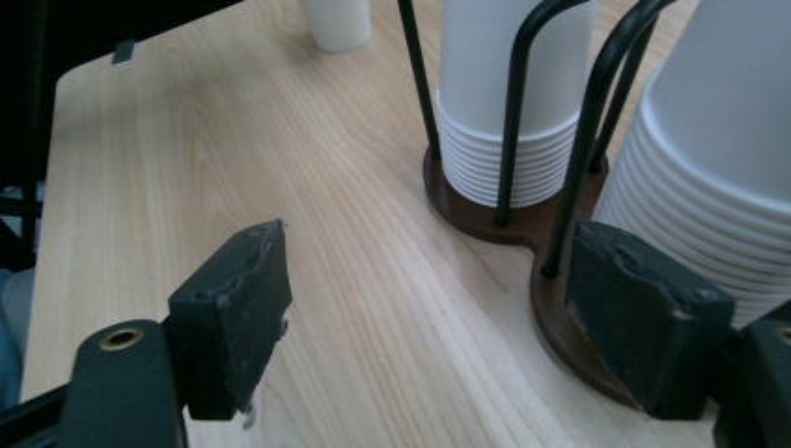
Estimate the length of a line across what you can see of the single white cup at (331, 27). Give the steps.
Physical span ≈ 5.4 cm
Edge pixels: (310, 27), (370, 27)
Span in pixels = 370 - 310 = 60 px
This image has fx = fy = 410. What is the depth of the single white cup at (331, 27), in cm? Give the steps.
Distance = focal length · physical span / span in pixels = 410 · 5.4 / 60 = 36.9 cm
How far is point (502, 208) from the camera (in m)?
0.205
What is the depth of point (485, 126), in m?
0.184
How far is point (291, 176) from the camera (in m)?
0.284
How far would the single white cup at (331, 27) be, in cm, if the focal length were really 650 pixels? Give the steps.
Distance = focal length · physical span / span in pixels = 650 · 5.4 / 60 = 58.5 cm
